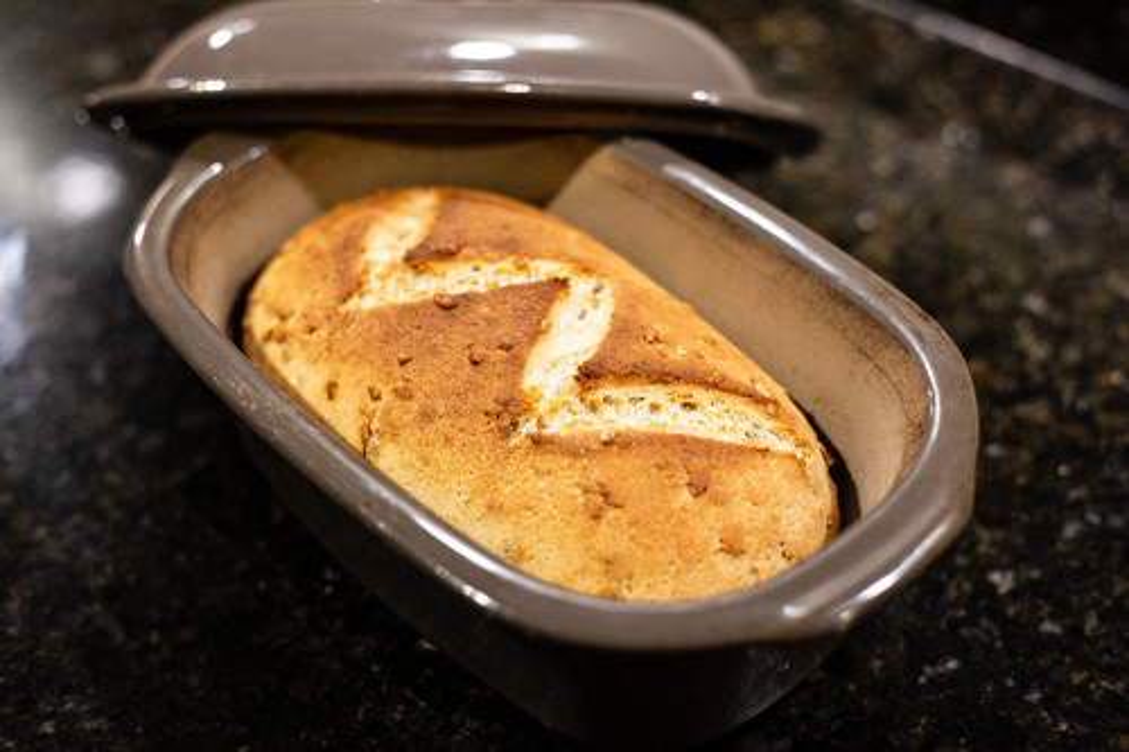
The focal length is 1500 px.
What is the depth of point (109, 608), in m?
0.550
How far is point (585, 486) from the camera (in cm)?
48.1
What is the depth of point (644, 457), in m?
0.488
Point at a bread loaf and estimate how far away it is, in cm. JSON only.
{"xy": [543, 396], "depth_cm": 50.5}
